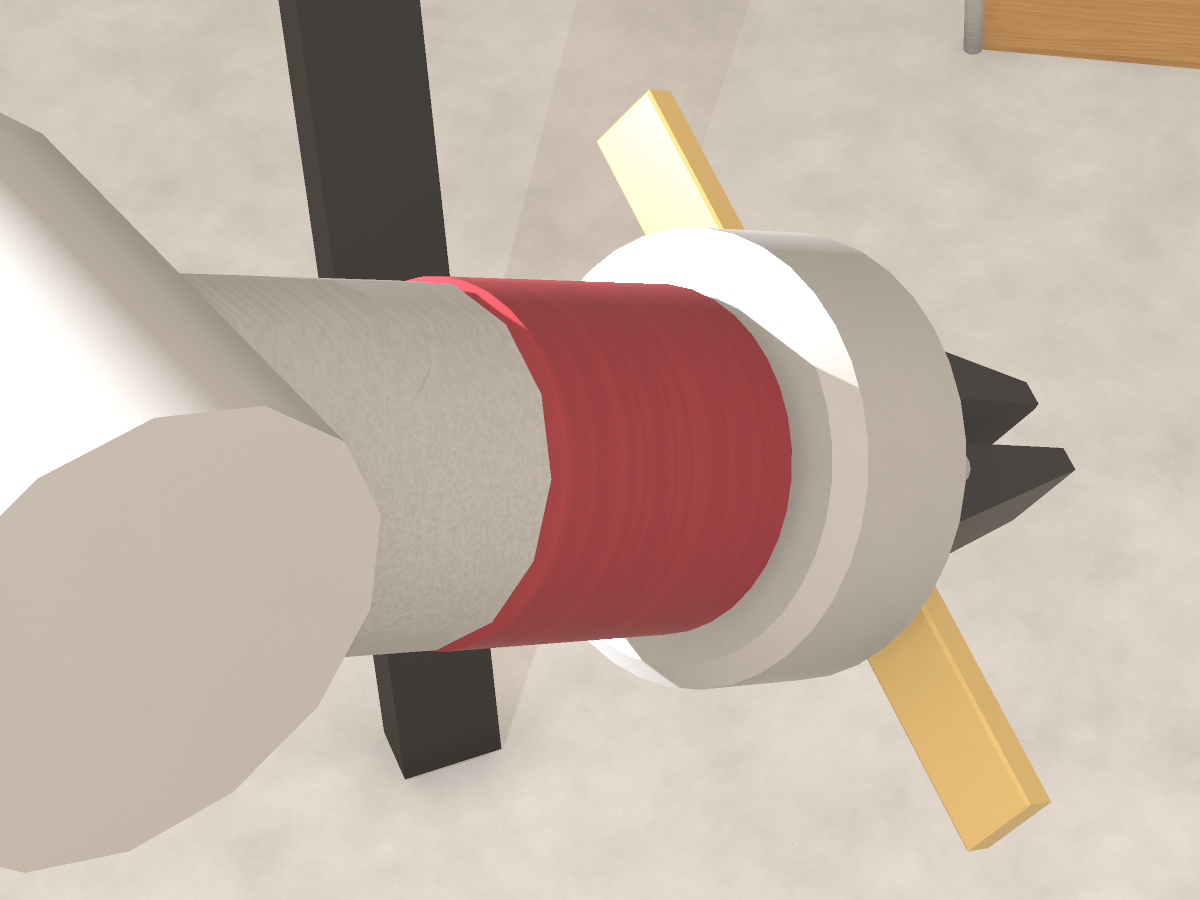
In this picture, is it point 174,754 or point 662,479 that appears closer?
point 174,754

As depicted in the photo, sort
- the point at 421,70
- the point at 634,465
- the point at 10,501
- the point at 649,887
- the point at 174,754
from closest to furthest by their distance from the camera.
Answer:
the point at 10,501 → the point at 174,754 → the point at 634,465 → the point at 421,70 → the point at 649,887

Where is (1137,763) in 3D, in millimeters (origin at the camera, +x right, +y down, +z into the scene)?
(291, 169, 1902)

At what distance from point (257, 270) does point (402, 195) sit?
1.965 ft

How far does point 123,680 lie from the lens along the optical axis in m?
0.40

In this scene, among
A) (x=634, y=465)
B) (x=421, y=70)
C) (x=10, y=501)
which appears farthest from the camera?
(x=421, y=70)

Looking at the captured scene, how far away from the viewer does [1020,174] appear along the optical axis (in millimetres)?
2251

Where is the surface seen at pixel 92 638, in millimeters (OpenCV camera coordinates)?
(-56, 21, 389)

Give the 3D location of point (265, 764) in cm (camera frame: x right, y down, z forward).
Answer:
(-18.4, 17.3, 193.2)

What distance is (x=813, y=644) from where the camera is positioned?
0.50m

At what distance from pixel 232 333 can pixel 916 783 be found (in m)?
1.52

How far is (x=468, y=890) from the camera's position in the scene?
1863mm

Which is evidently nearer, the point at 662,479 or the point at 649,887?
the point at 662,479

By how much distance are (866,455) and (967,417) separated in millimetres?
75

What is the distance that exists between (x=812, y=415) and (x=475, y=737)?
1.44 metres

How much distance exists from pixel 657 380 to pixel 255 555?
0.288 feet

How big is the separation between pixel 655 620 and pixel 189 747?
0.308 feet

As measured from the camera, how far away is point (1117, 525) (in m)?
2.03

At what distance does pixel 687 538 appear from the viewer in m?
0.47

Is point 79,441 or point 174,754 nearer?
point 79,441

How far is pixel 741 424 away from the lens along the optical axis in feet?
1.57

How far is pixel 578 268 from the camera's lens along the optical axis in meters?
2.21

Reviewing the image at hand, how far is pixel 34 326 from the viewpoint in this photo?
0.39m
